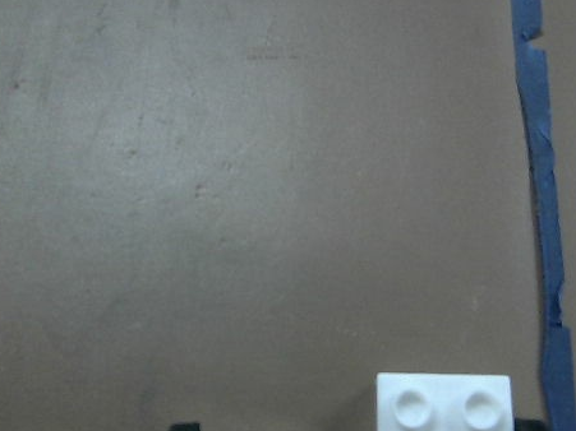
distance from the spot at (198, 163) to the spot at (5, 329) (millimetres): 75
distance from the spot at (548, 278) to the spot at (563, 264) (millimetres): 7
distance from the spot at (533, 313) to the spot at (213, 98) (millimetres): 119
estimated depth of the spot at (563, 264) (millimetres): 168
